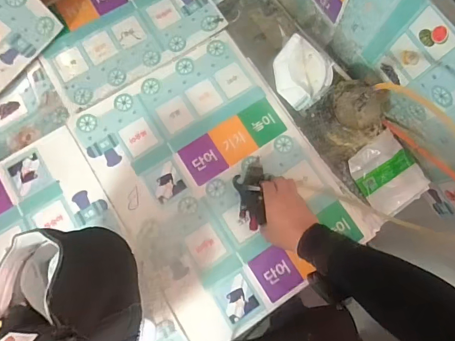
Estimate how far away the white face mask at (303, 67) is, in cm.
77.4
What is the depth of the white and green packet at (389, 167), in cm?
75.3
